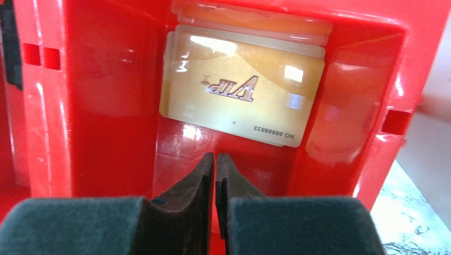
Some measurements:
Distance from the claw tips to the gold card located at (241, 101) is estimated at 4.0cm.
